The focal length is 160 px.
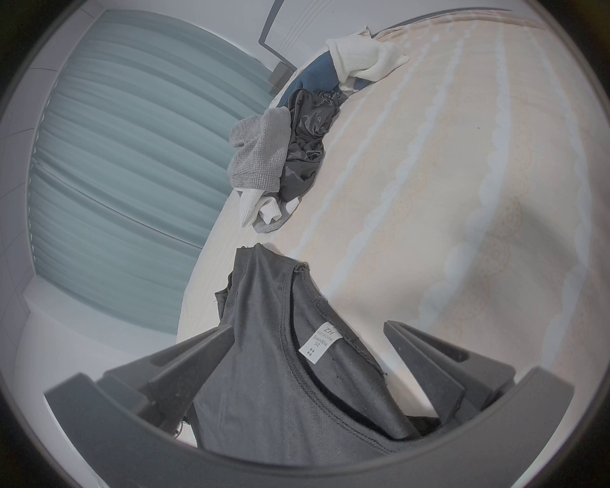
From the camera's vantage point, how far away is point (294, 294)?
17.2 cm

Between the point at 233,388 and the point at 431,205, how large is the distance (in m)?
0.329

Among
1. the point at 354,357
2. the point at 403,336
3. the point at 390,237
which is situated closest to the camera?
the point at 403,336

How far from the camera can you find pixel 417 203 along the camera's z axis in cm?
11.1

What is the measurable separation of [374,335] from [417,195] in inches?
4.40

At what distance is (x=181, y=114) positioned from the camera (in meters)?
0.870

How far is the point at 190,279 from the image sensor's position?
3.737 ft

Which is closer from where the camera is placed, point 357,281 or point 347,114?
point 357,281

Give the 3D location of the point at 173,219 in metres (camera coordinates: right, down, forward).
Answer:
(-1.180, -0.229, 1.242)

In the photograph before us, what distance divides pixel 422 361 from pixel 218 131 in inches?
61.97

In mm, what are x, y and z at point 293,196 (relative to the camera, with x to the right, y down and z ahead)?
(-17, -73, 246)

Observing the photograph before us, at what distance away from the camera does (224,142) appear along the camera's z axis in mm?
1130

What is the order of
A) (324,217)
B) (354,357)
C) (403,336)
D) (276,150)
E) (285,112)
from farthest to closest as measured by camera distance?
(285,112) → (276,150) → (324,217) → (354,357) → (403,336)

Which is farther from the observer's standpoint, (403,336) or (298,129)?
(298,129)

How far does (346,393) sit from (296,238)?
177mm

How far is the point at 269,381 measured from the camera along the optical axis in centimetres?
14.2

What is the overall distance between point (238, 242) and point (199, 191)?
1.183m

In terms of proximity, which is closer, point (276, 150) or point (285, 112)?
point (276, 150)

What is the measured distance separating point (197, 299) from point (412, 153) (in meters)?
0.838

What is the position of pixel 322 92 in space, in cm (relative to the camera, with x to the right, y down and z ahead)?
(4.0, -32.6, 27.4)

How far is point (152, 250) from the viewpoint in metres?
1.270

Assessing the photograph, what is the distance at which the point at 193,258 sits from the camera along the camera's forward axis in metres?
1.493

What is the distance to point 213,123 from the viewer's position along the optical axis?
1.020 m
